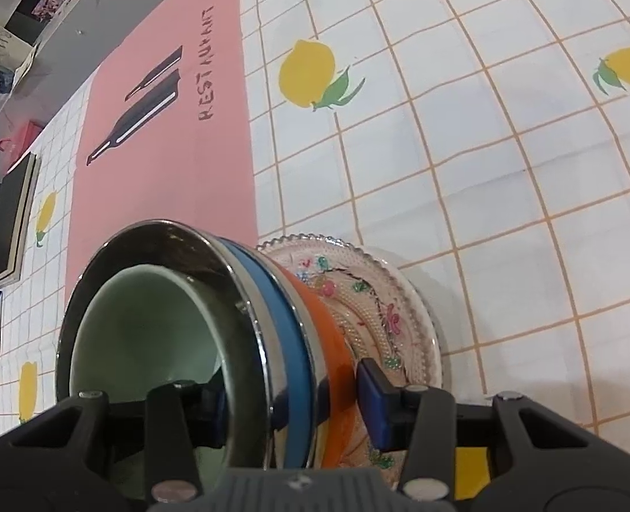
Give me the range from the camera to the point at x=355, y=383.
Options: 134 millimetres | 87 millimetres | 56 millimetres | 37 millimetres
134 millimetres
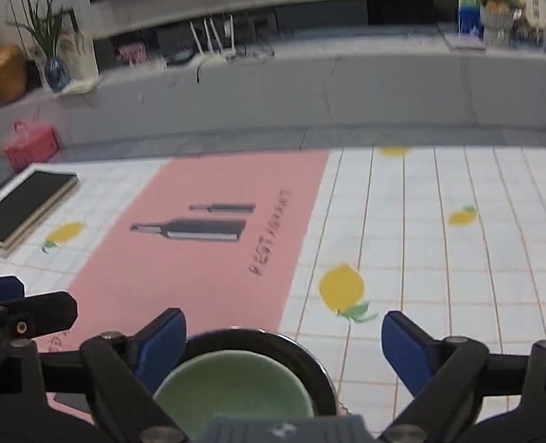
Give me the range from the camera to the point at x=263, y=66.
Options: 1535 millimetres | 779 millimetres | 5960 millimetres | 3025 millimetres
1535 millimetres
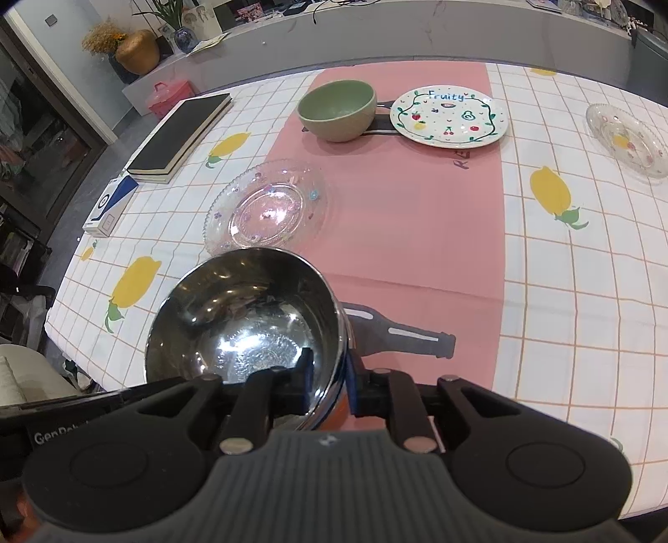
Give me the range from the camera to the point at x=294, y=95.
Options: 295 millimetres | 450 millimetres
450 millimetres
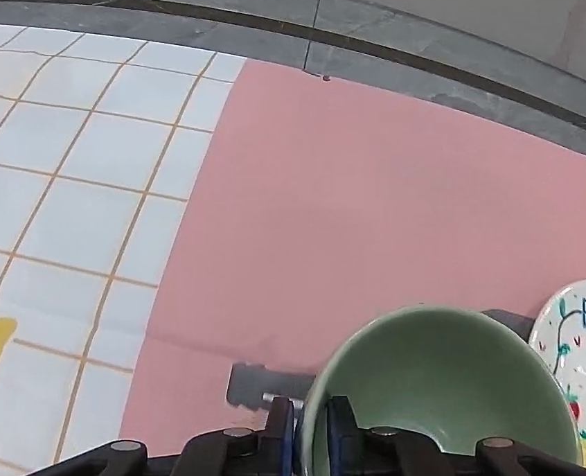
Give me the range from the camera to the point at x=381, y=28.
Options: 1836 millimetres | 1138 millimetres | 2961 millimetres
1138 millimetres
